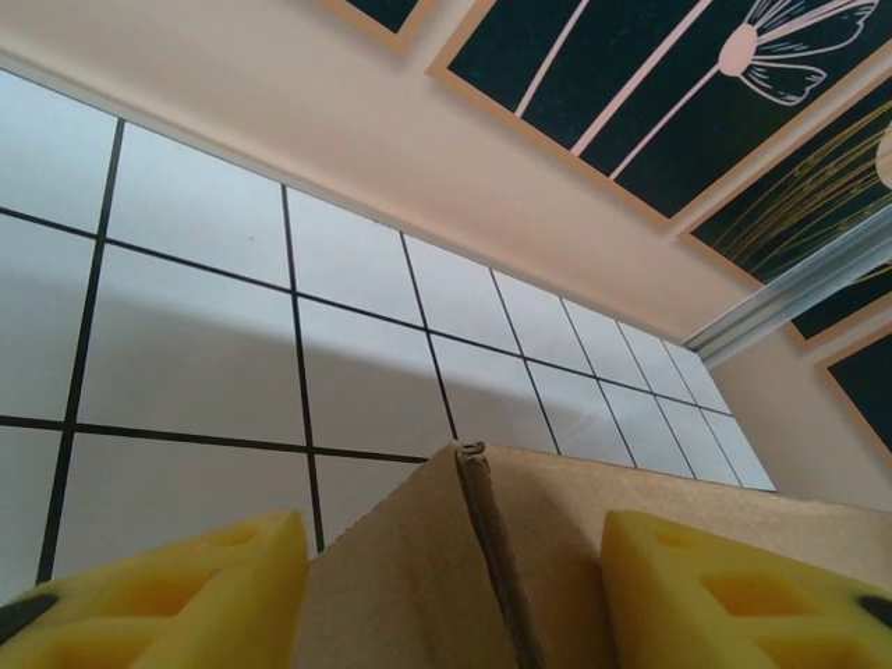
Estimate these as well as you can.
Before approaching the cardboard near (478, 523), the arm must first move 0.4 cm right and 0.8 cm up.
